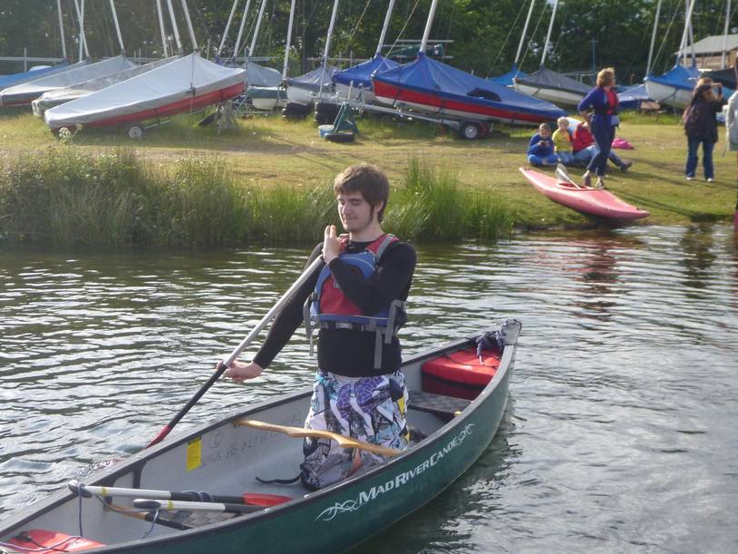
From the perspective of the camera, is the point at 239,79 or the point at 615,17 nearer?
the point at 239,79

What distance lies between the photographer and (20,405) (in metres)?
8.60

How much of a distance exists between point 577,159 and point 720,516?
15.6m

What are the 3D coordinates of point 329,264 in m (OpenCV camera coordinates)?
(-0.21, -0.07, 5.63)

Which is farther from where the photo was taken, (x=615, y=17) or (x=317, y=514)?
(x=615, y=17)

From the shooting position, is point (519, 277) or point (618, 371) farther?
point (519, 277)

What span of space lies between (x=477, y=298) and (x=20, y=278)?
6.00m

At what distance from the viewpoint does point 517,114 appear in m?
26.7

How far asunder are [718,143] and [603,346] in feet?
59.8

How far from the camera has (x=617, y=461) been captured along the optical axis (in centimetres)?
779

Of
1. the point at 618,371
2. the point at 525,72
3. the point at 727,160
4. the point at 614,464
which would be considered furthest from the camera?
the point at 525,72

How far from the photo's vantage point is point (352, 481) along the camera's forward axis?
5902mm

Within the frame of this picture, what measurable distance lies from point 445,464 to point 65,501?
2591 millimetres

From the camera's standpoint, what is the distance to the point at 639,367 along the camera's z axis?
10.2m

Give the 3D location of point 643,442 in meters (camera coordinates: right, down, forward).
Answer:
(2.08, 1.25, 8.17)

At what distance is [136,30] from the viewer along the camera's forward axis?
4753 centimetres

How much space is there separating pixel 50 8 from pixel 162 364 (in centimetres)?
4100

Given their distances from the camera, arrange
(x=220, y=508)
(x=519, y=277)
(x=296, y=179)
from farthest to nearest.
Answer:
(x=296, y=179)
(x=519, y=277)
(x=220, y=508)

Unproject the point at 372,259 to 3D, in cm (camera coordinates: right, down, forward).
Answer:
(2, -9, 575)

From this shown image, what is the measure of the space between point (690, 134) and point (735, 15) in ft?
193

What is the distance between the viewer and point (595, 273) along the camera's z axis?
49.1 feet

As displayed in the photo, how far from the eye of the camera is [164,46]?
1181 inches

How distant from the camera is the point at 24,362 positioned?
32.5 ft
